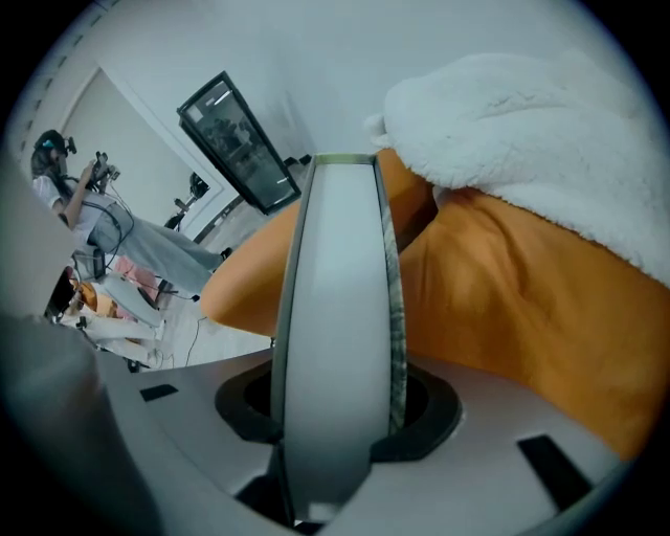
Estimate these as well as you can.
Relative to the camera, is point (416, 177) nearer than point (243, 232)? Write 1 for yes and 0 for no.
1
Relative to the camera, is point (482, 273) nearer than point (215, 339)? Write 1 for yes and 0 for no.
1
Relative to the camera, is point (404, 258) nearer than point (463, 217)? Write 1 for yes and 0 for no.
0
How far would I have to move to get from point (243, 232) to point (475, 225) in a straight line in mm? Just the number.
1595
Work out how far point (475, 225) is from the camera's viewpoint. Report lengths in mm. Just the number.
126
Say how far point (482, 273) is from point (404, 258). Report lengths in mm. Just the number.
98
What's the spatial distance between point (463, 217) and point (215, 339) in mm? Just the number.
1370
